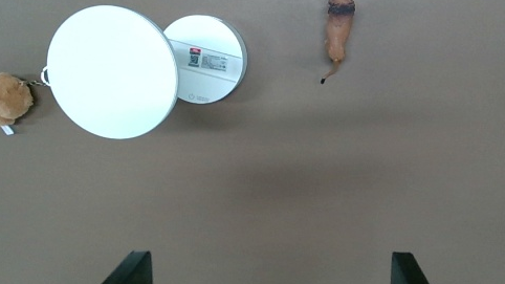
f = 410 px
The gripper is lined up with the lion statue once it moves 59 mm to the right and 129 mm up.
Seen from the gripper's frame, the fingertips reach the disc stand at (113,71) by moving 150 mm to the left, 77 mm up and 192 mm forward.
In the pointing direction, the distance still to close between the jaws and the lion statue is 353 mm.
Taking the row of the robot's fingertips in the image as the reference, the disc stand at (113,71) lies above it.
